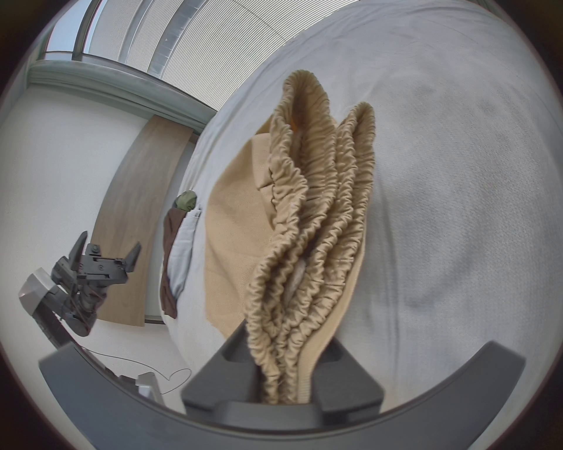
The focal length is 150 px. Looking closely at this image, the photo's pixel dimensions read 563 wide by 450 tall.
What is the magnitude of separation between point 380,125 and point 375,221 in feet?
0.28

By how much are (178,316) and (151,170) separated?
0.98 metres

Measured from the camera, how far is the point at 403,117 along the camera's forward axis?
0.09 meters

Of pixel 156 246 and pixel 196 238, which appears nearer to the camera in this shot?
pixel 196 238

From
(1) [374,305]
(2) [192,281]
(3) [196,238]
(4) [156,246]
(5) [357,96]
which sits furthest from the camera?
(4) [156,246]

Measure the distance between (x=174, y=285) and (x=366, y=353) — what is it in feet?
1.71

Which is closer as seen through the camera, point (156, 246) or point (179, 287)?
point (179, 287)

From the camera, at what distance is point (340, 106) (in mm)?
139

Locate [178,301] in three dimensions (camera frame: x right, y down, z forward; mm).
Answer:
(-342, 253, 414)

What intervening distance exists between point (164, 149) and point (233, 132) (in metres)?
0.94

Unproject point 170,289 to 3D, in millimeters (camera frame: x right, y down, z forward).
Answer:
(-368, 212, 413)

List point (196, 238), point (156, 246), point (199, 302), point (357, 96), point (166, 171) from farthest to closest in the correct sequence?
point (166, 171), point (156, 246), point (196, 238), point (199, 302), point (357, 96)

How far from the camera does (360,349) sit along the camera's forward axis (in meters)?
0.08

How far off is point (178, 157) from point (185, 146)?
13.3cm

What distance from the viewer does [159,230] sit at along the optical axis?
2.646 ft

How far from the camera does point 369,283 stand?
8.9 centimetres

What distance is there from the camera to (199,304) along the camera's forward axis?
27.9 cm

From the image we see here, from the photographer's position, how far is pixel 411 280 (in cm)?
7.1

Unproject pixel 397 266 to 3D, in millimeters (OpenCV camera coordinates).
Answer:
(73, 26, 79)

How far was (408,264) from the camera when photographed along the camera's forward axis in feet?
0.24

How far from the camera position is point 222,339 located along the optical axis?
0.636ft

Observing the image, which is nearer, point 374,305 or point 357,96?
point 374,305

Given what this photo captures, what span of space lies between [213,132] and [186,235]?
0.56 m
